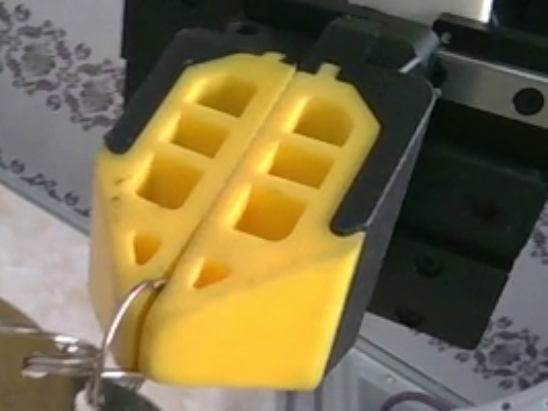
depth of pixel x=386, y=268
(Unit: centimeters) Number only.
19.6

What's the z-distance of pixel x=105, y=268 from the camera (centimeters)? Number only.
13.7

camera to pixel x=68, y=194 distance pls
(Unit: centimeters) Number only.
76.9

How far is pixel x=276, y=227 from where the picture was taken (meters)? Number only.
0.141

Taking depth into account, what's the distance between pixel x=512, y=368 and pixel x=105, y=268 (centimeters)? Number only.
78.1

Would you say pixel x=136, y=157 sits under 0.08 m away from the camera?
No.

